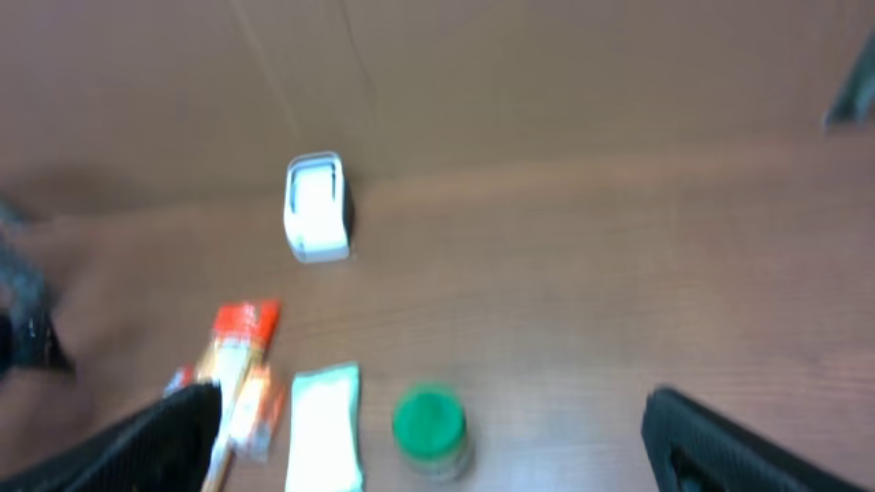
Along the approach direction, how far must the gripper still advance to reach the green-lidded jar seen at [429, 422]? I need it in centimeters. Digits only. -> 22.1
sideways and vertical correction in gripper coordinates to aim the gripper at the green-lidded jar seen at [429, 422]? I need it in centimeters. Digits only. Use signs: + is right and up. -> -0.5, -23.7
